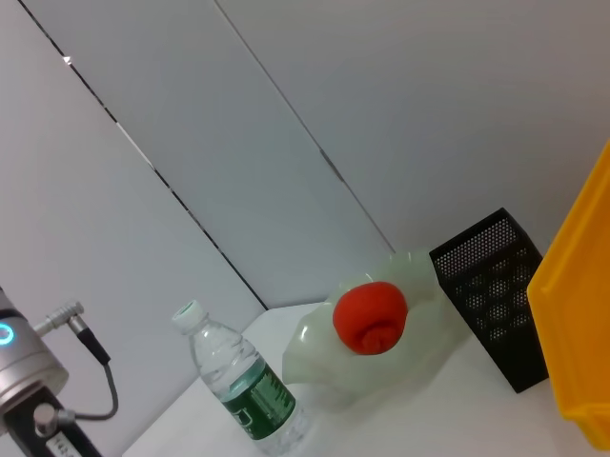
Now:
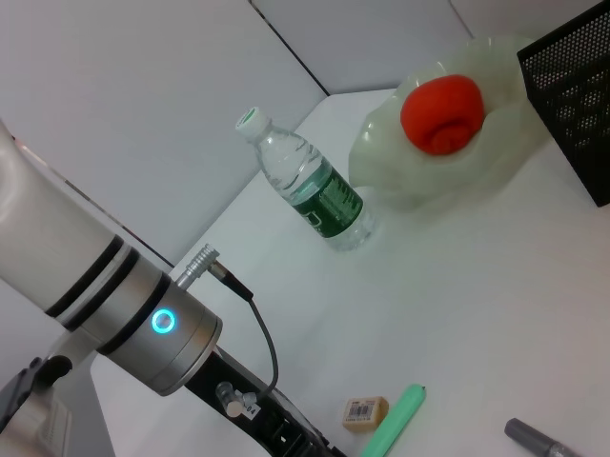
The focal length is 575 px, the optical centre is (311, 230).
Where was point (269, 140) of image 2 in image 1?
[204, 333]
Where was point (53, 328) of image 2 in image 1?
out of view
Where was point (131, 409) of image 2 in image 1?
out of view
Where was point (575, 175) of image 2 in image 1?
[493, 367]
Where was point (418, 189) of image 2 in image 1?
[350, 386]
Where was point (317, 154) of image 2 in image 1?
[253, 351]
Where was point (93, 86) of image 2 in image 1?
[32, 290]
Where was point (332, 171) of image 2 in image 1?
[265, 367]
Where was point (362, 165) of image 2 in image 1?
[296, 363]
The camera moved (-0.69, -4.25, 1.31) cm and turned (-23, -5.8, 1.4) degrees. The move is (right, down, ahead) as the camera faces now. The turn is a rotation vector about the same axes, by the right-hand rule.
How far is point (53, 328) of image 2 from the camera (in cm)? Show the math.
Same point in image 1: out of view, so can't triangulate
Estimated depth ≈ 89.6 cm
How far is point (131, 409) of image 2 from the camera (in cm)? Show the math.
Same point in image 1: out of view, so can't triangulate
Estimated depth ≈ 71.6 cm
